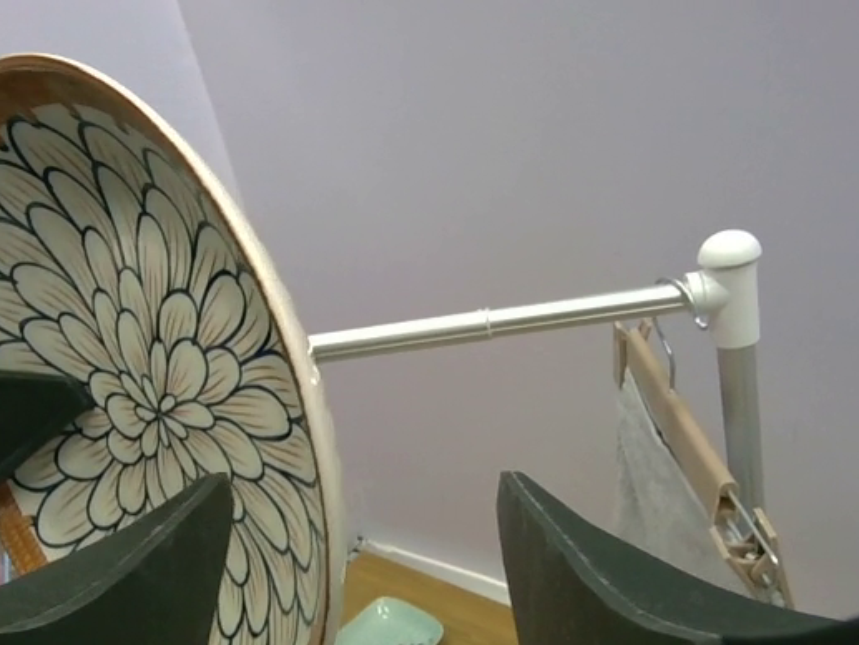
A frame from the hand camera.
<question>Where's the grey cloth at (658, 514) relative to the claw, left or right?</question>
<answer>right</answer>
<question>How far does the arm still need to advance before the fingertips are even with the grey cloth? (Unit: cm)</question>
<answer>15.9 cm</answer>
